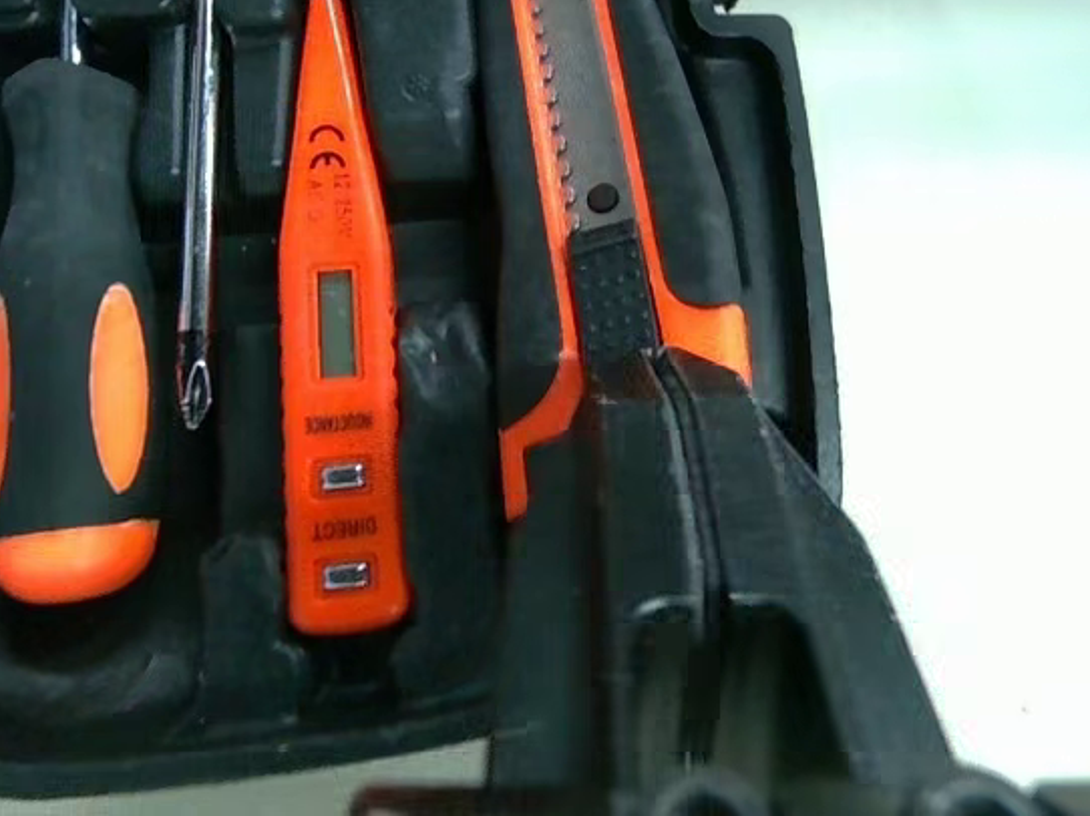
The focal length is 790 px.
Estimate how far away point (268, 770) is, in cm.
9.9
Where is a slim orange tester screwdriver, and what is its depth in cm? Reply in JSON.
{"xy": [336, 292], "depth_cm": 11.7}
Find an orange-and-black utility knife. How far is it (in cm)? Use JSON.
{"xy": [592, 153], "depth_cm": 12.0}
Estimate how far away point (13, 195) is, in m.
0.12
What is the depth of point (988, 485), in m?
0.13
